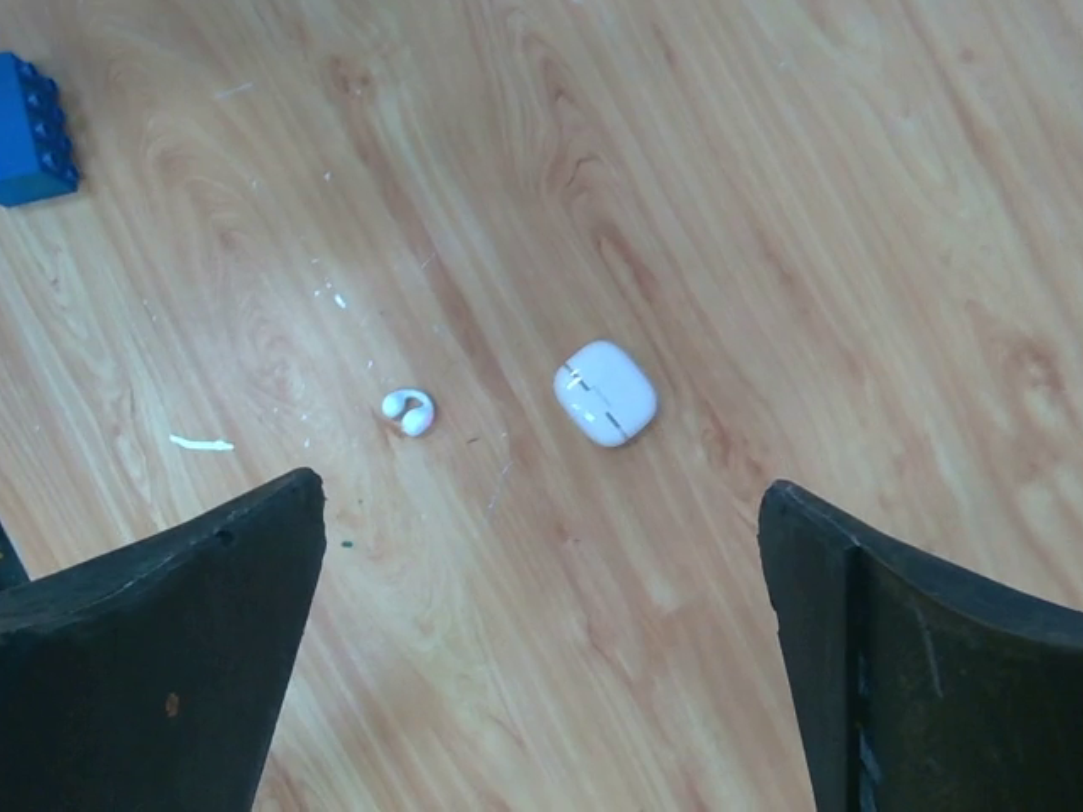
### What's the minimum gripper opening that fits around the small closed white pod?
45 mm

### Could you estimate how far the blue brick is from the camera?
362 mm

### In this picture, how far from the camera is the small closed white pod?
383 mm

